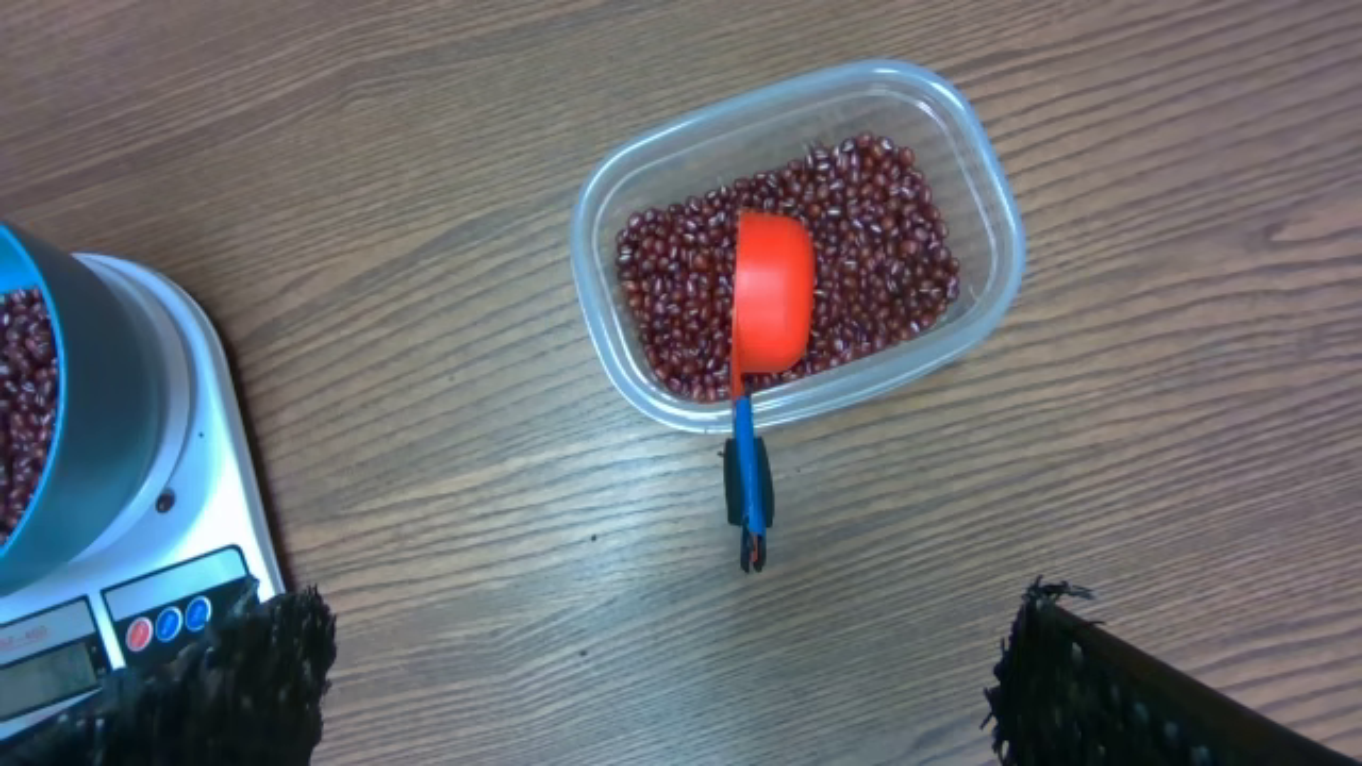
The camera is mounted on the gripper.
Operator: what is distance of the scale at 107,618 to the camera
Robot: About 30.6 cm from the camera.
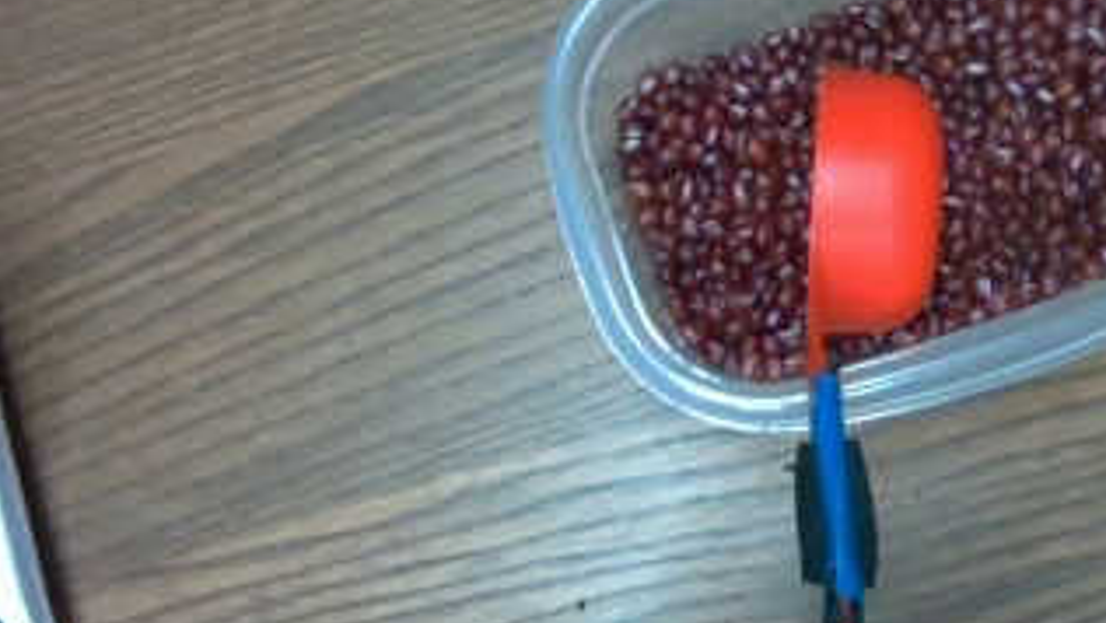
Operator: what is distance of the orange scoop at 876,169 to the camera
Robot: About 25.0 cm from the camera.
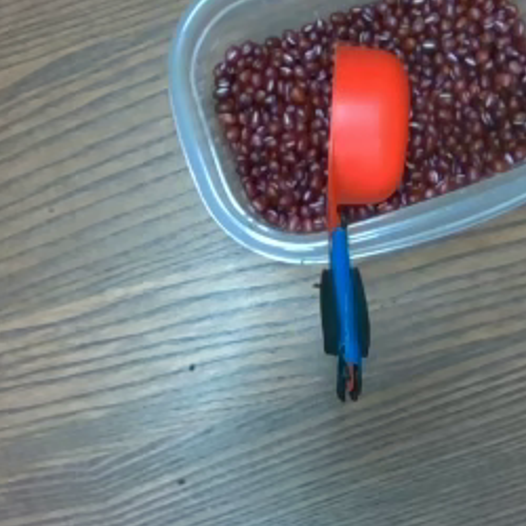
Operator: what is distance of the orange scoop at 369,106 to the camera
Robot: About 25.0 cm from the camera.
